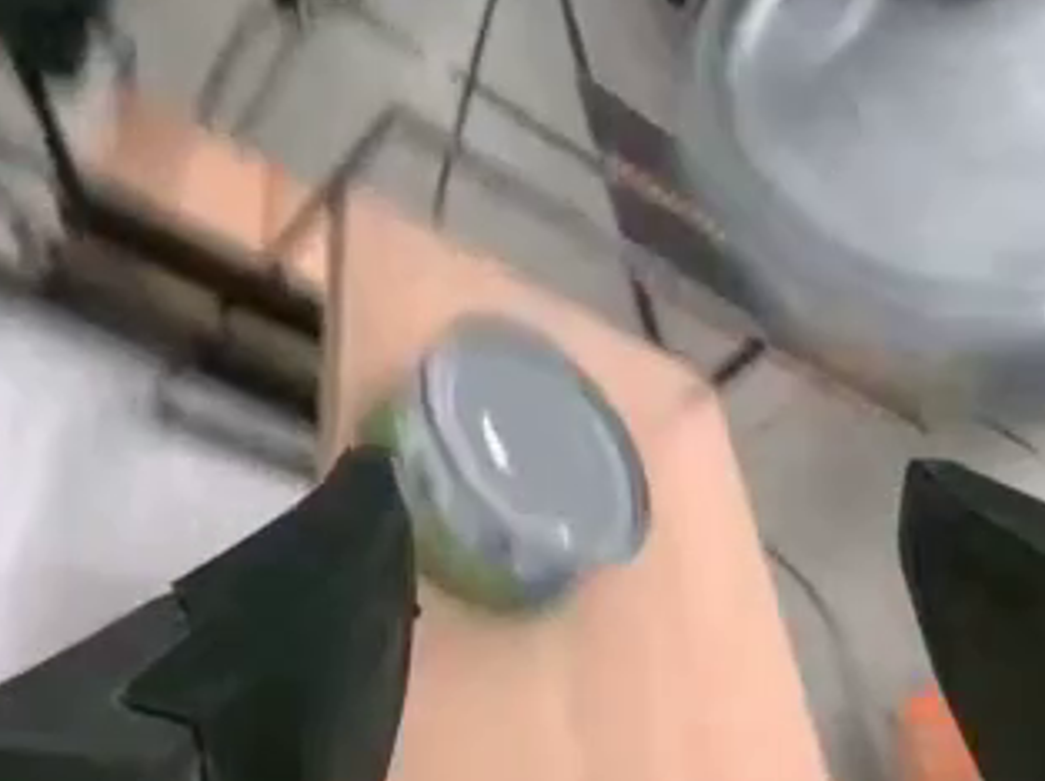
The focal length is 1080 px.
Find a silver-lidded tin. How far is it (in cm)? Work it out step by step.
Position in the image: (512, 462)
Endpoints: (442, 341), (567, 592)
Size in the image = √((567 - 442)² + (592 - 341)²) = 280 px
True size ≈ 7.4 cm
Distance from the camera = focal length × true size / size in the image = 1080 × 7.4 / 280 = 28.5 cm
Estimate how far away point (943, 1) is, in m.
0.148
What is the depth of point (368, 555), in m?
0.087
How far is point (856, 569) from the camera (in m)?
2.617
